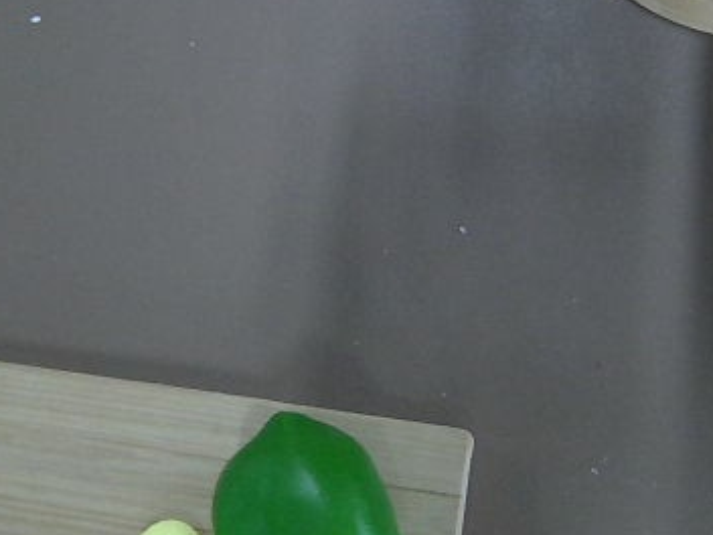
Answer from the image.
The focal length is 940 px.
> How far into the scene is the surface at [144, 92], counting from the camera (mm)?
Approx. 352 millimetres
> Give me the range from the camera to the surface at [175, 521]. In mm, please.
Approx. 299 millimetres
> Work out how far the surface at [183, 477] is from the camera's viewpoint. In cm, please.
Approx. 31 centimetres
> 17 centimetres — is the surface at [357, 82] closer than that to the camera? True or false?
False
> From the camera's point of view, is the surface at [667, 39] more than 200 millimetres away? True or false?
True
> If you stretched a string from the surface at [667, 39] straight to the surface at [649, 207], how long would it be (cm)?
Approx. 6 centimetres
